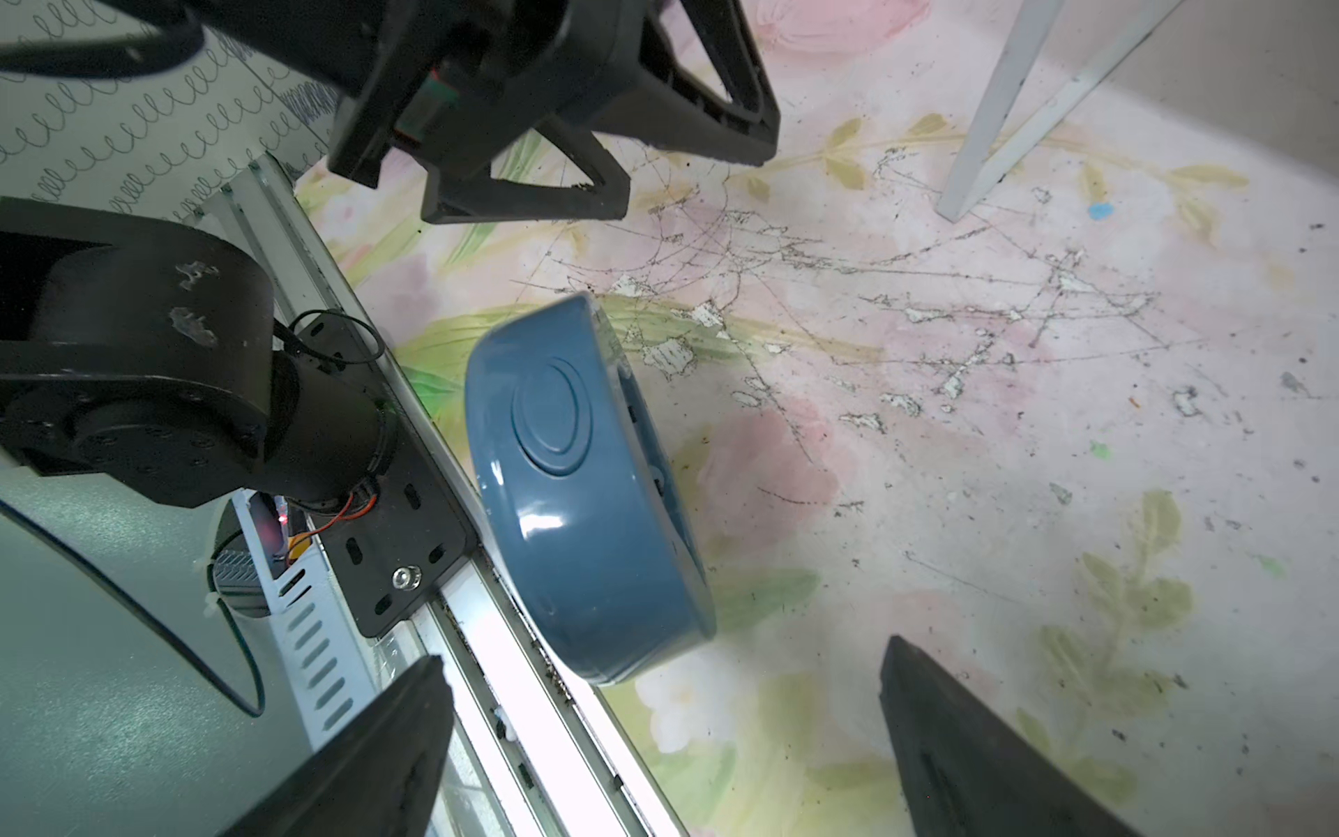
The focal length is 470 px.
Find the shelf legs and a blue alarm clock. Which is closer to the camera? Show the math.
Shelf legs: at (992, 109), depth: about 18.8 cm
Blue alarm clock: at (580, 493), depth: about 11.2 cm
Compare the depths: 11.2 < 18.8
Answer: blue alarm clock
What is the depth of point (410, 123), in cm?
10.2
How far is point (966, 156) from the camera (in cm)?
21.0
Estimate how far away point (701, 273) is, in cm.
26.9
